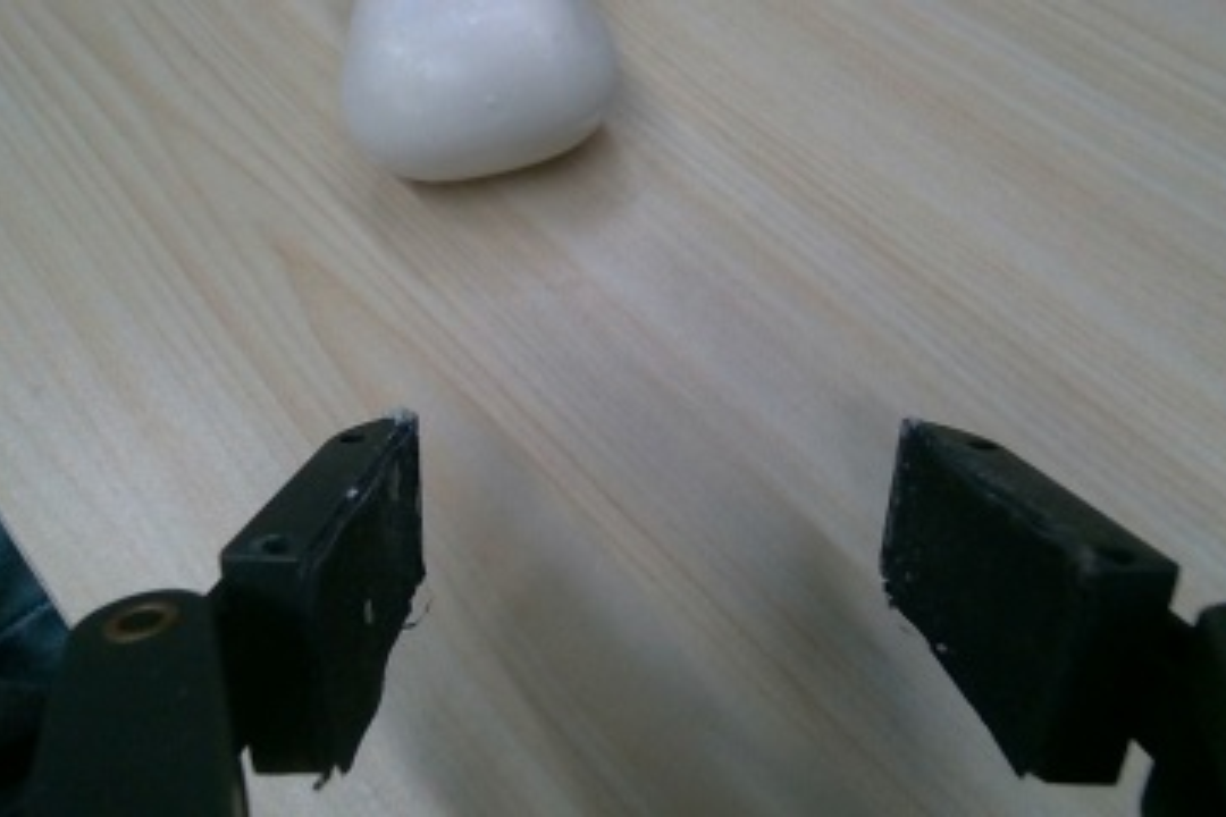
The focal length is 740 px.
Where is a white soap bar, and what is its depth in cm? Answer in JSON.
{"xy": [478, 76], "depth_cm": 12.5}
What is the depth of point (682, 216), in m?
0.145
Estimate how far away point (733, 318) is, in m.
0.137
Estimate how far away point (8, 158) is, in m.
0.159
